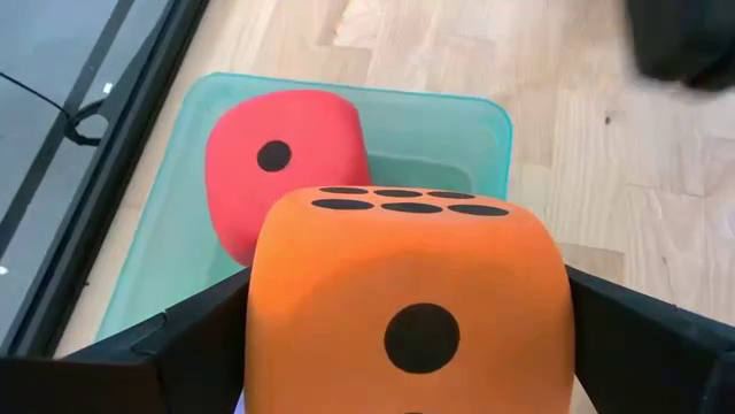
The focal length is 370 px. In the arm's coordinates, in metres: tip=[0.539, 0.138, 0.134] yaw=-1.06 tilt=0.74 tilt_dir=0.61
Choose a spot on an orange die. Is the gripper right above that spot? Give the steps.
Orange die: pixel (414, 299)
Going straight down, the gripper lands at: (404, 275)
Gap right in the picture: about 0.002 m
Gap up in the picture: about -0.011 m
Picture right, in the arm's axes = (cos(yaw), sin(yaw)) = (cos(-1.06), sin(-1.06)) = (0.489, -0.872)
Picture up, in the arm's axes = (-sin(yaw), cos(yaw)) = (0.872, 0.489)
Move = gap right * picture right + gap up * picture up = 0.002 * (0.489, -0.872) + (-0.011) * (0.872, 0.489) = (-0.009, -0.007) m
Goal = tip + move = (0.539, 0.138) + (-0.009, -0.007) = (0.530, 0.131) m
Length of the move = sqrt((-0.009)^2 + (-0.007)^2) = 0.011 m
Lined up (within 0.02 m)? 0.011 < 0.02, so yes
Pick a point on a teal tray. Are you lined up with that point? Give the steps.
Teal tray: pixel (494, 127)
Going straight down, the gripper lands at: (404, 275)
Gap right in the picture: about 0.065 m
Gap up in the picture: about 0.129 m
Picture right, in the arm's axes = (cos(yaw), sin(yaw)) = (cos(-1.06), sin(-1.06)) = (0.489, -0.872)
Picture up, in the arm's axes = (-sin(yaw), cos(yaw)) = (0.872, 0.489)
Move = gap right * picture right + gap up * picture up = 0.065 * (0.489, -0.872) + 0.129 * (0.872, 0.489) = (0.144, 0.006) m
Goal = tip + move = (0.539, 0.138) + (0.144, 0.006) = (0.683, 0.144) m
Length of the move = sqrt(0.144^2 + 0.006^2) = 0.144 m
Lined up (within 0.02 m)? 0.144 >= 0.02, so no
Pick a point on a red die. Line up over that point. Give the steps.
Red die: pixel (281, 161)
Going straight down, the gripper lands at: (404, 275)
Gap right in the picture: about -0.053 m
Gap up in the picture: about 0.059 m
Picture right, in the arm's axes = (cos(yaw), sin(yaw)) = (cos(-1.06), sin(-1.06)) = (0.489, -0.872)
Picture up, in the arm's axes = (-sin(yaw), cos(yaw)) = (0.872, 0.489)
Move = gap right * picture right + gap up * picture up = -0.053 * (0.489, -0.872) + 0.059 * (0.872, 0.489) = (0.026, 0.075) m
Goal = tip + move = (0.539, 0.138) + (0.026, 0.075) = (0.565, 0.213) m
Length of the move = sqrt(0.026^2 + 0.075^2) = 0.079 m
Lined up already (within 0.02 m)? 0.079 >= 0.02, so no
